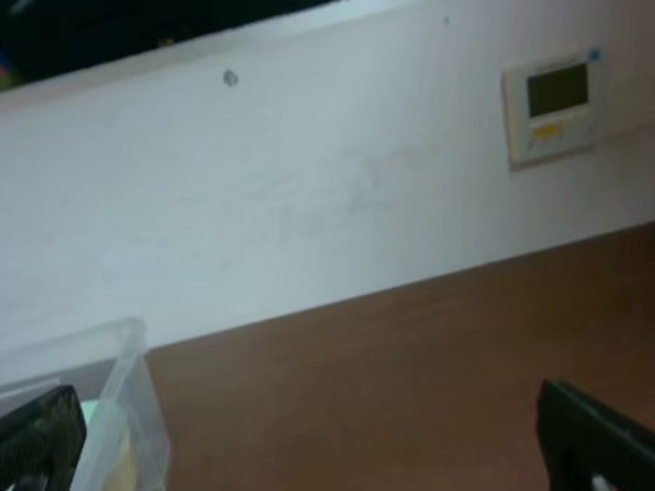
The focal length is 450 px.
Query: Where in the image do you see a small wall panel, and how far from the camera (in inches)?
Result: (561, 98), 23.7 inches
